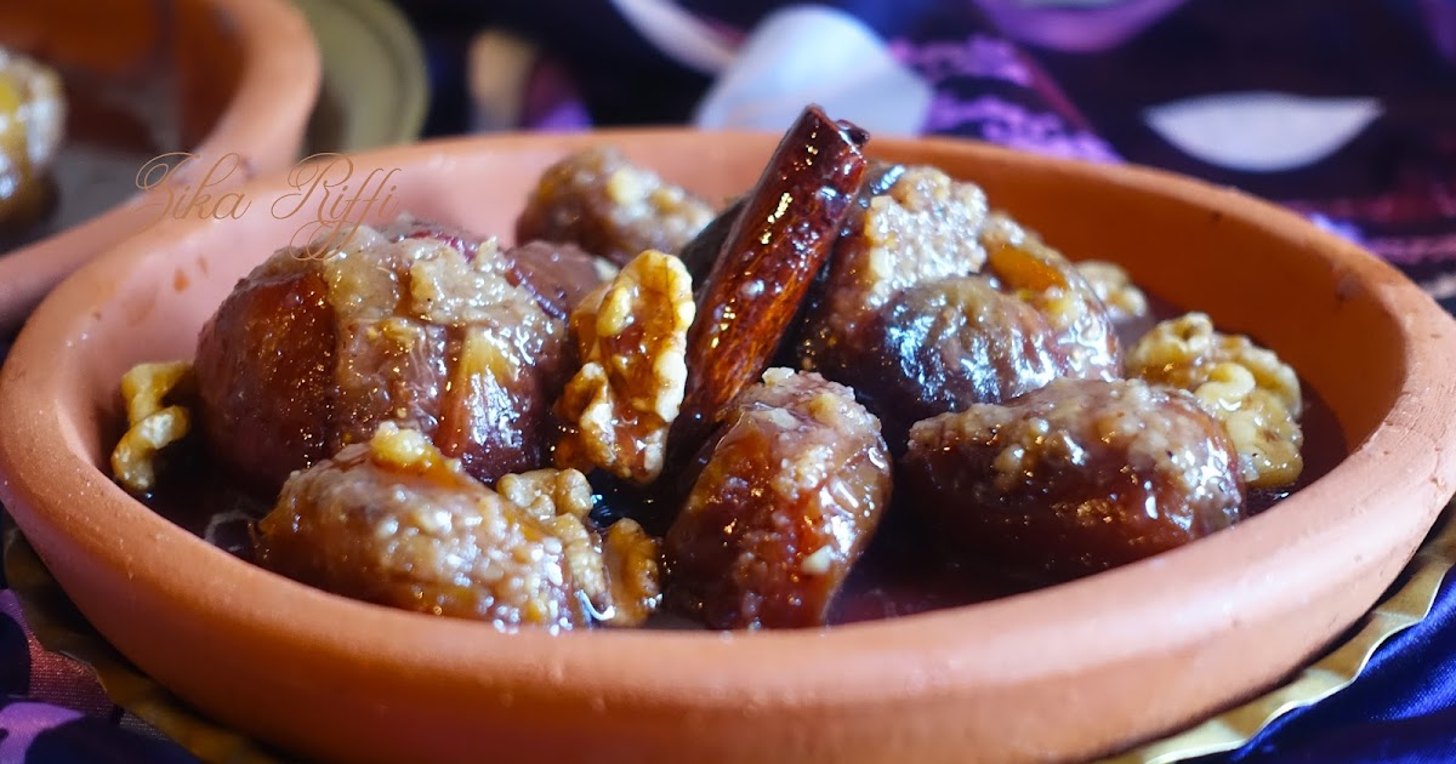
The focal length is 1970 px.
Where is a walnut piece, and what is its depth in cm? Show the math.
Position in the image: (627, 370)
Endpoints: (604, 468), (657, 254)
Size in the image = √((657 − 604)² + (468 − 254)²) = 220 px
Physical size ≈ 2.7 cm
Distance = focal length × physical size / size in the image = 1970 × 2.7 / 220 = 24.2 cm
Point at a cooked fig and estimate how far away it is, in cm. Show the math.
Position in the image: (380, 358)
Endpoints: (197, 370), (569, 349)
Size in the image = √((569 − 197)² + (370 − 349)²) = 373 px
Physical size ≈ 4.6 cm
Distance = focal length × physical size / size in the image = 1970 × 4.6 / 373 = 24.3 cm
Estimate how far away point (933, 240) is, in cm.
26.1
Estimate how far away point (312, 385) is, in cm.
23.9
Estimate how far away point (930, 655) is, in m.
0.20
